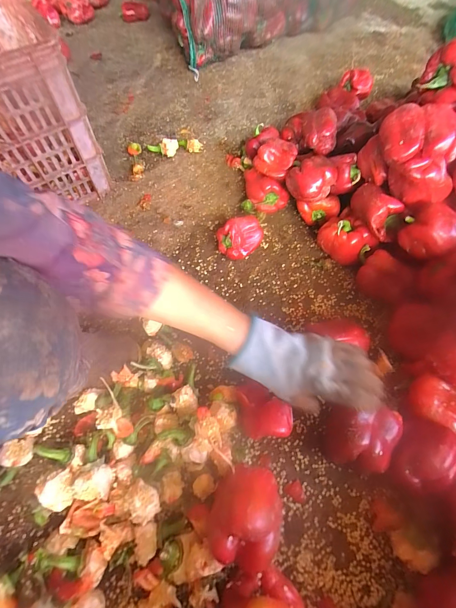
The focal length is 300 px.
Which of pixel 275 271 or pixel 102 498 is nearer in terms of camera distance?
pixel 102 498

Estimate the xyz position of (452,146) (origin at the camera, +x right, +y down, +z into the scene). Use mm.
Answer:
(272, -191, 358)

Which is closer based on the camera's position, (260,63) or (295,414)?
(295,414)

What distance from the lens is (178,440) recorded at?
38.8cm

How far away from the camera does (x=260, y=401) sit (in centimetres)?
38.6

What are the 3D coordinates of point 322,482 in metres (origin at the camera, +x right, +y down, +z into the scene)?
(0.127, 0.239, 0.396)

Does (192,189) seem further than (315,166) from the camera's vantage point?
Yes

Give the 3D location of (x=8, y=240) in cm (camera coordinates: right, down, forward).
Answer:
(-11.9, -3.4, 16.0)

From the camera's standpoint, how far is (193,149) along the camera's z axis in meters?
0.562

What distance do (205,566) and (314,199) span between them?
0.511 meters

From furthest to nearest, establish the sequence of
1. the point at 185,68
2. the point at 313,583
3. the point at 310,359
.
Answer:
the point at 185,68, the point at 313,583, the point at 310,359

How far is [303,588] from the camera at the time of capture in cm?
34.6

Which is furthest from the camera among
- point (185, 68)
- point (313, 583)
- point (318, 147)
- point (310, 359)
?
point (185, 68)

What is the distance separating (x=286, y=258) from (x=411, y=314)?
212 millimetres

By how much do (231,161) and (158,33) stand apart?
8.25 inches

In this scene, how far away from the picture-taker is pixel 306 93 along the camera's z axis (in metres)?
0.558

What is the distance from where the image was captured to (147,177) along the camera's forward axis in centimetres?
56.8

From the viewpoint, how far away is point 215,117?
0.558 meters

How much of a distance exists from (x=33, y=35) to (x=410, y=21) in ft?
1.836

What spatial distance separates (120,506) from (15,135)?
480mm

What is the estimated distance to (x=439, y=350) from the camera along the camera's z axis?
13.02 inches

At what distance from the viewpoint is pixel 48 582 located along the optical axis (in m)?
0.327

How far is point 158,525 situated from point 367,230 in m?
0.490
